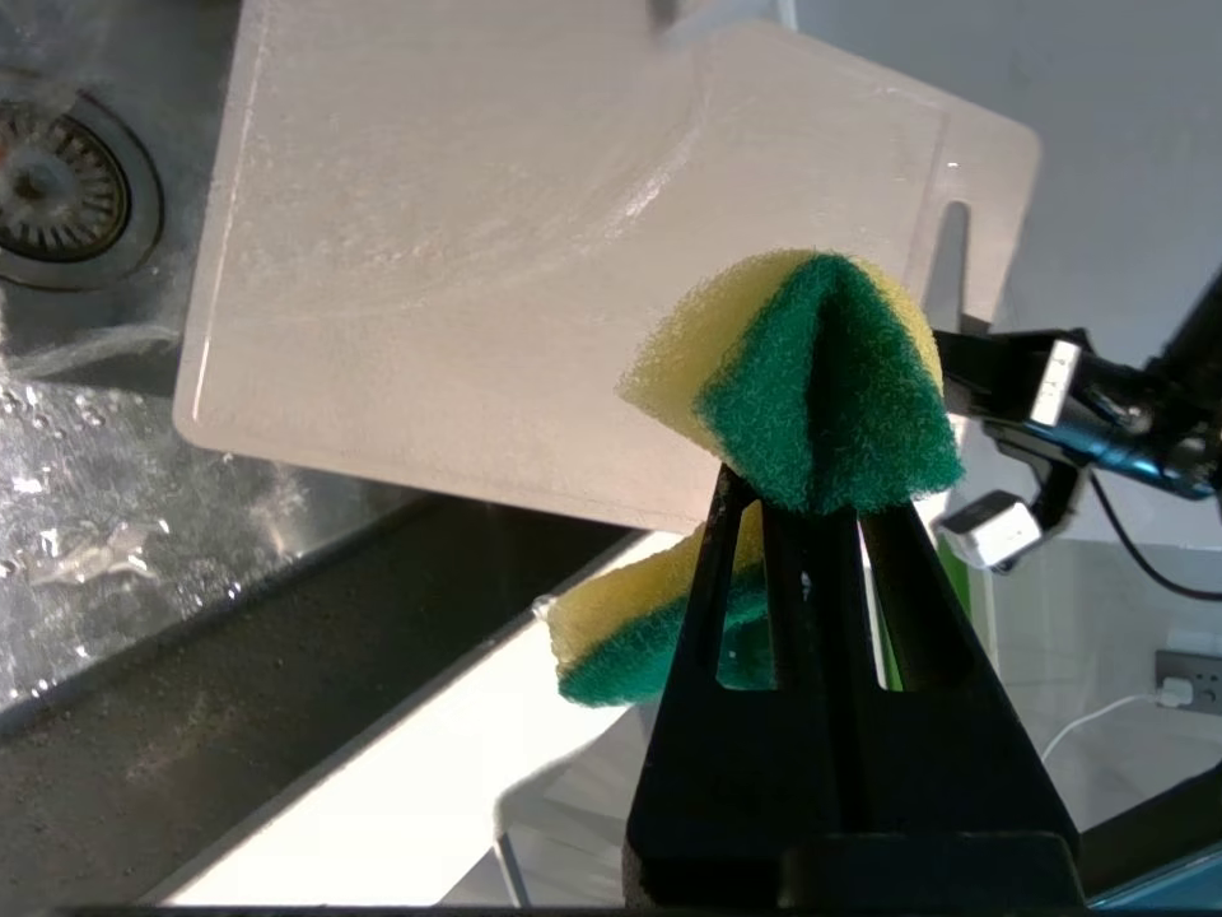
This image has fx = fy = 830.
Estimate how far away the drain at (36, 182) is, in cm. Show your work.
Physical size ≈ 11.8 cm
Opposite edges: (36, 77), (36, 287)
Size in the image = 287 − 77 = 210 px
Distance from the camera = focal length × physical size ÷ size in the image = 830 × 11.8 ÷ 210 = 46.6 cm
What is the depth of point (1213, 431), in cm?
39.3
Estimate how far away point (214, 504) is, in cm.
53.9
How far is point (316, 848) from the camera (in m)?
0.360
